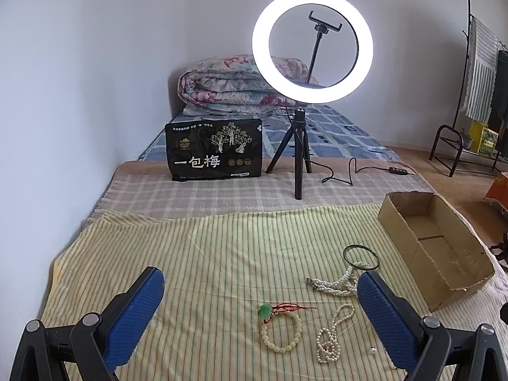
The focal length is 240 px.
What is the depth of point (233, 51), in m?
1.37
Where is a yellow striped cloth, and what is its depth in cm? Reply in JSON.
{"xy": [200, 375], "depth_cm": 21.8}
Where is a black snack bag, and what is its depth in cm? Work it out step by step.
Pixel: (205, 149)
Edge pixels: (166, 151), (261, 146)
Span in the image = √((261 − 166)² + (151 − 146)²) = 95 px
Real span ≈ 23.4 cm
Distance = focal length × real span ÷ span in the image = 240 × 23.4 ÷ 95 = 59.1 cm
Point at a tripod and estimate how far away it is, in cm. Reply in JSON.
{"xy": [296, 130], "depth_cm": 51.7}
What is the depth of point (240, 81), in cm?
109.9
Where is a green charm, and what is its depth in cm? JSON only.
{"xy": [264, 313], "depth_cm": 29.1}
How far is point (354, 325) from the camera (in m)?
0.28
